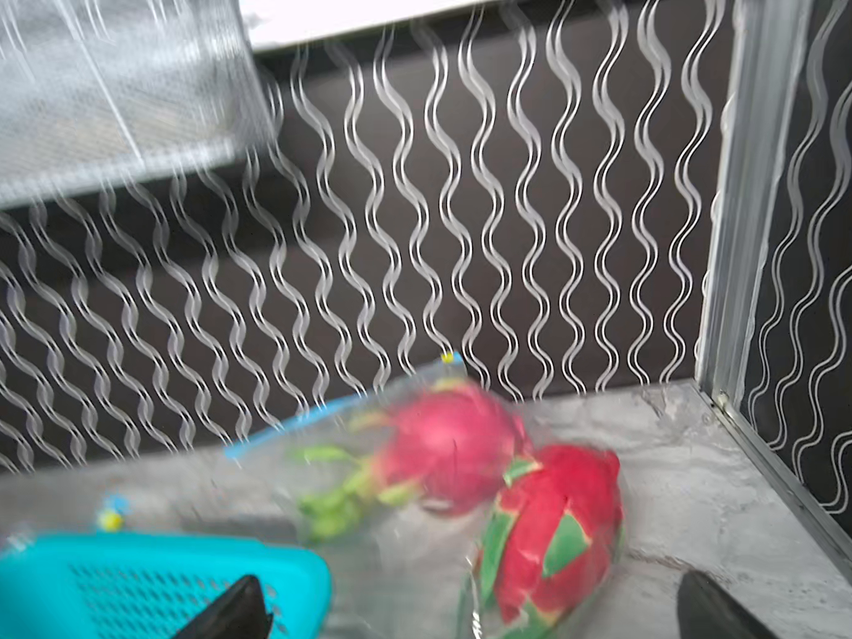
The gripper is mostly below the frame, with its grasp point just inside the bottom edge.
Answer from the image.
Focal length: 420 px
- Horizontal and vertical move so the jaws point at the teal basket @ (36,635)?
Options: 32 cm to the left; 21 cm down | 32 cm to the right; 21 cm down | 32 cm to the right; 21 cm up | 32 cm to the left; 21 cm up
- 32 cm to the left; 21 cm down
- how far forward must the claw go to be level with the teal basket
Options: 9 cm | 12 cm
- 12 cm
